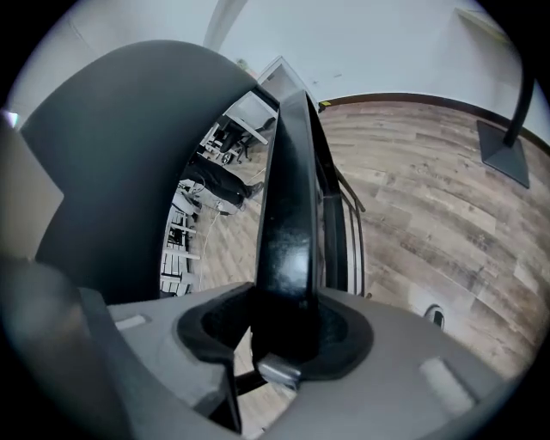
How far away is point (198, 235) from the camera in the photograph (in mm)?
2782

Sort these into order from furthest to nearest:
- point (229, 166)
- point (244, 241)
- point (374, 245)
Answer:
point (229, 166)
point (244, 241)
point (374, 245)

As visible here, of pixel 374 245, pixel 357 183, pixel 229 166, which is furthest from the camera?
pixel 229 166

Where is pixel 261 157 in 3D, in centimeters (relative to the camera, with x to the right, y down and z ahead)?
(-21.5, -90.0, 179.7)

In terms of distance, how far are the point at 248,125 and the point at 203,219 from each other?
2320mm

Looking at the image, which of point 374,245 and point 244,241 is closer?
point 374,245

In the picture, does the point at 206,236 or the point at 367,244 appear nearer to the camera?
the point at 367,244

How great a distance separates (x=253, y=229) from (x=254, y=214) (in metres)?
0.175

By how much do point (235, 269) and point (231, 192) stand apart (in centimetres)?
91.1

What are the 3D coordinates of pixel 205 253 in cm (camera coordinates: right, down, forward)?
(-128.1, 64.6, 213.9)

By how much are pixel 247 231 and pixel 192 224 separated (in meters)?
3.083

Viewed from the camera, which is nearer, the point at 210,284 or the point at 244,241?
the point at 244,241

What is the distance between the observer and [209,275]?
5.911 feet

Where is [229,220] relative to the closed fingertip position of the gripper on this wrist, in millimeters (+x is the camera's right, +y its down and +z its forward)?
(-682, -25, 1747)

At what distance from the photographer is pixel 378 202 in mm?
632

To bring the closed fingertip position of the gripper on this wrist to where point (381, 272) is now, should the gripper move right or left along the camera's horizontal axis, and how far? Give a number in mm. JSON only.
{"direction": "right", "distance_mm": 542}

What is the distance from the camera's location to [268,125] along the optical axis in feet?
6.704

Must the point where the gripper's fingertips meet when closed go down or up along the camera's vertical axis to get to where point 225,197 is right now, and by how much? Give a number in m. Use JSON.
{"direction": "up", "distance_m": 0.314}

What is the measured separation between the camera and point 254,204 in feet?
4.980

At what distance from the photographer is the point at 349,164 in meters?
0.833

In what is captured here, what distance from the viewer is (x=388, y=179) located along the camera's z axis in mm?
613

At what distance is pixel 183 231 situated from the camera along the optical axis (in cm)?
345.3

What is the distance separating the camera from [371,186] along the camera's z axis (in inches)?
26.90

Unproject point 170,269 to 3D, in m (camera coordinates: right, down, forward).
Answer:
(-2.386, 1.151, 2.329)

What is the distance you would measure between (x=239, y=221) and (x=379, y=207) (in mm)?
1480

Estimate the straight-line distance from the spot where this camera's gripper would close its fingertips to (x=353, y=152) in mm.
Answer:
1086

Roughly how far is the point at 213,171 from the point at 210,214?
1.608 metres
